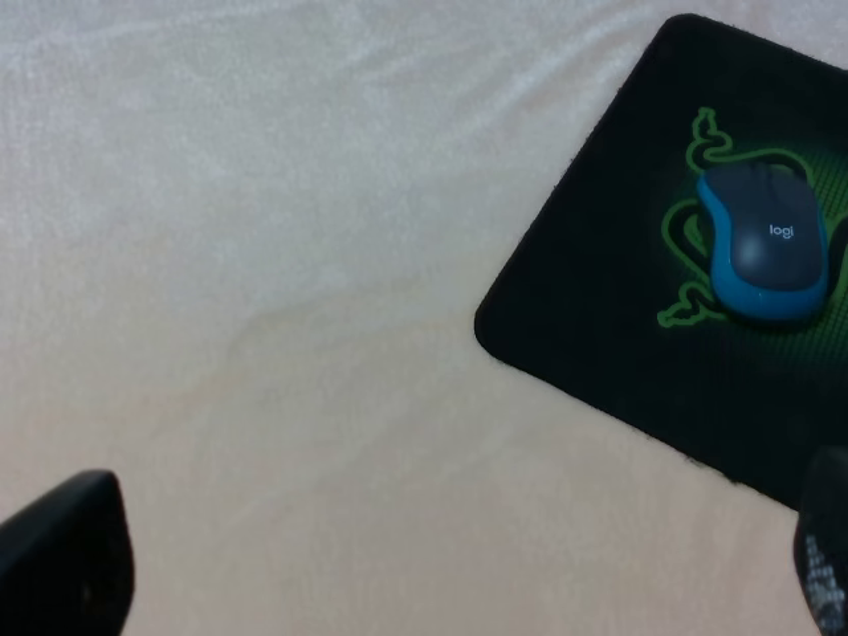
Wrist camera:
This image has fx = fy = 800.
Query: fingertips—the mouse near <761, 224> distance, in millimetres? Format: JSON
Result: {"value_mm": 303}
